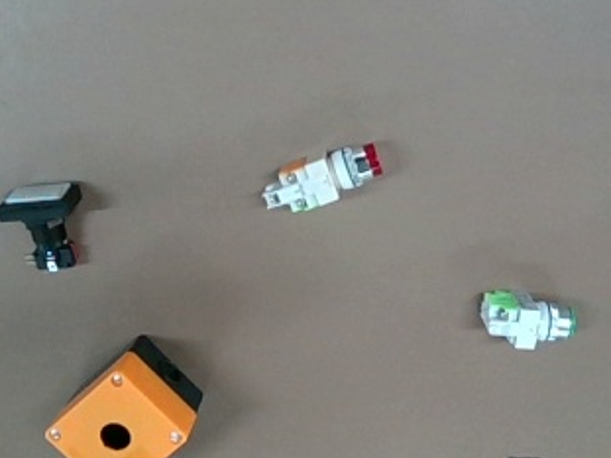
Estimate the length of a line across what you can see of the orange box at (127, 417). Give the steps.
True size ≈ 7.7 cm
Edges: (90, 383), (169, 457)
Apparent size = √((169 - 90)² + (457 - 383)²) = 108 px
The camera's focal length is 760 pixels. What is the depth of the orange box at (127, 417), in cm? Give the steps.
Distance from the camera = focal length × true size / apparent size = 760 × 7.7 / 108 = 54.2 cm
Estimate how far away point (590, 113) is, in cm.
53.6
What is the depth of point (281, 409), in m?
0.60
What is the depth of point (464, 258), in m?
0.56
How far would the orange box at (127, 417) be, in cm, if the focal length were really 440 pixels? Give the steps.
Distance from the camera = focal length × true size / apparent size = 440 × 7.7 / 108 = 31.4 cm
